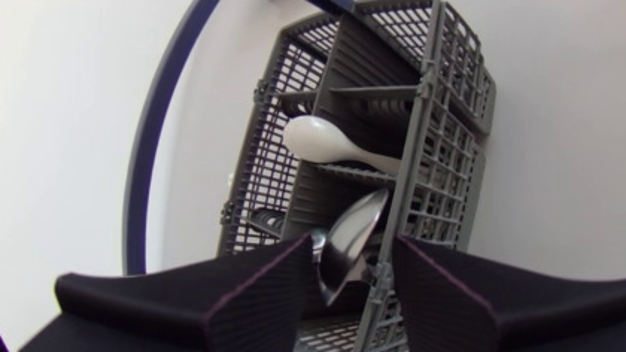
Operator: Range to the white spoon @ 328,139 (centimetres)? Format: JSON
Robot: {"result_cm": 19.8}
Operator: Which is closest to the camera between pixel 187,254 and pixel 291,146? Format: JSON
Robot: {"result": "pixel 291,146"}
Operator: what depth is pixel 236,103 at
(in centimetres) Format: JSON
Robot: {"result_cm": 54.5}
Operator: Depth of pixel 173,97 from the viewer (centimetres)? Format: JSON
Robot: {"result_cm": 73.4}
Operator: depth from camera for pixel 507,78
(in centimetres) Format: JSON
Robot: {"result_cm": 23.3}
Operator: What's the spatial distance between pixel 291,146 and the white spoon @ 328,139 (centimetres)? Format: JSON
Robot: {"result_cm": 2.3}
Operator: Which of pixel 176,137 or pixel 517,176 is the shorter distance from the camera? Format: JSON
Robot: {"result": "pixel 517,176"}
